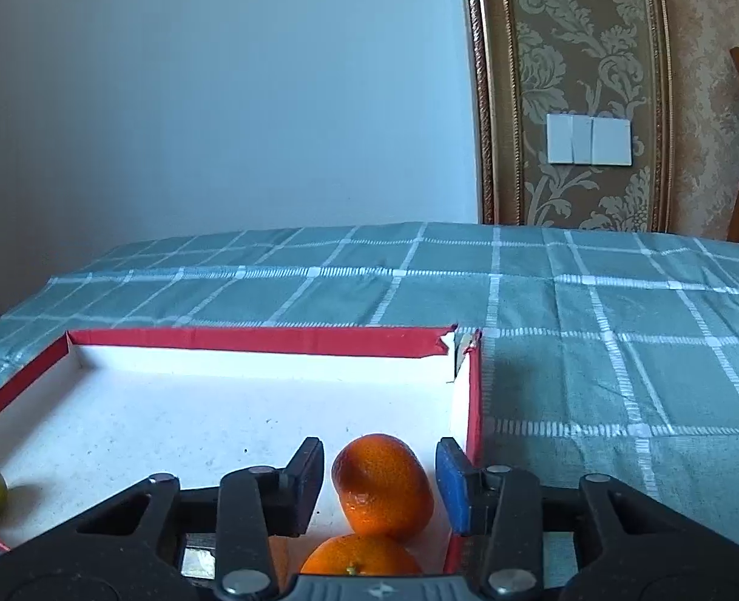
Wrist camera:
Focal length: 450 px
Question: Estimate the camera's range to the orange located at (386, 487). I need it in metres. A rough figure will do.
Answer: Its depth is about 0.15 metres.

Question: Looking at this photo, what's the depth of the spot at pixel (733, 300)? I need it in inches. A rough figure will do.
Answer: Approximately 13 inches.

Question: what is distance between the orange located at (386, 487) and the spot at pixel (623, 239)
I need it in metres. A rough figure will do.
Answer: About 0.47 metres apart.

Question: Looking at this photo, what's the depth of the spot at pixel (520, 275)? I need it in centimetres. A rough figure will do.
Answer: It's roughly 40 centimetres from the lens.

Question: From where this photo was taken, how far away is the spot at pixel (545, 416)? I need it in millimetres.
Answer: 229 millimetres, roughly.

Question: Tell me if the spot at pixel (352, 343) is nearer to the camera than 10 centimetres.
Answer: No.

